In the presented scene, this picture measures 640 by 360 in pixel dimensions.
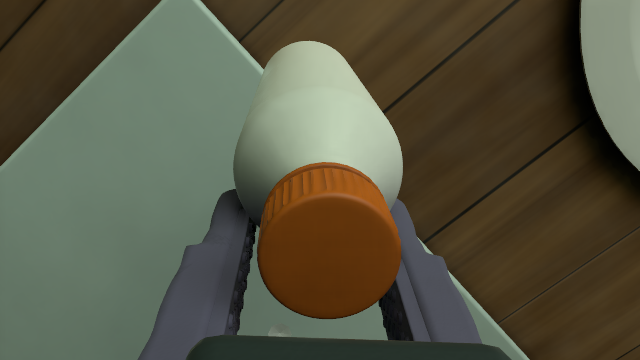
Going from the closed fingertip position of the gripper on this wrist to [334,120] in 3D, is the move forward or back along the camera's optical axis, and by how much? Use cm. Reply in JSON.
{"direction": "back", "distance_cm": 3.9}

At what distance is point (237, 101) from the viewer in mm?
376

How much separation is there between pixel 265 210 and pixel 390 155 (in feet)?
0.149

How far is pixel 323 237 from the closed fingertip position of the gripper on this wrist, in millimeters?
72

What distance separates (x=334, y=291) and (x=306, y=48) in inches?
5.73

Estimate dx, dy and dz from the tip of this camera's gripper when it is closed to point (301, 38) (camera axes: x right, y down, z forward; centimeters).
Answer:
(-1.1, -11.4, 20.5)

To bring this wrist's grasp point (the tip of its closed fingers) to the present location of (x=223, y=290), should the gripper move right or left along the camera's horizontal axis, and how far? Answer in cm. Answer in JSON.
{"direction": "left", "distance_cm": 1.8}

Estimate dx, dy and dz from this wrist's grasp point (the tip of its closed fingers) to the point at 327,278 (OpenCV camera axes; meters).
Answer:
(0.004, 0.007, -0.069)

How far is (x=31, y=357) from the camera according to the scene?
0.454 m

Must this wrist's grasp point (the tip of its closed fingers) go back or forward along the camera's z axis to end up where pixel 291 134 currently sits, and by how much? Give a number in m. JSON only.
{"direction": "back", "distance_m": 0.040}

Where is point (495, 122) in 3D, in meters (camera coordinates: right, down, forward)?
(0.136, -0.044, 0.399)

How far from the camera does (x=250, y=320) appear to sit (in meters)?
0.445

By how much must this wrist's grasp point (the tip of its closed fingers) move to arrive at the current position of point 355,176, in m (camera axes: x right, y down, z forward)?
(0.010, -0.013, -0.064)

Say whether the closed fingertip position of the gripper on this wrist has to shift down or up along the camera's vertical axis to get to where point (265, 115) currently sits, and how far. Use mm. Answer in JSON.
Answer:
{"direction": "up", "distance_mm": 29}

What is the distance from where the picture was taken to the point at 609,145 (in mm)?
408

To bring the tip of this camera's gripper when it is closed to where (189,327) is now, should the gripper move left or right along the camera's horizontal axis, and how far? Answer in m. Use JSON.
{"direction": "left", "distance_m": 0.022}

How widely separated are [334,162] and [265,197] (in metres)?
0.028

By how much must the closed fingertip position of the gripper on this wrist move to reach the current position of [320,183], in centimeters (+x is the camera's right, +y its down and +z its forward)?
(0.3, -1.1, -6.9)

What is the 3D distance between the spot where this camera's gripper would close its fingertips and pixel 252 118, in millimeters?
44

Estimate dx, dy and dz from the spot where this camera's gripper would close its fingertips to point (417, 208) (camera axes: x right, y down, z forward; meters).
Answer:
(0.083, 0.012, 0.255)
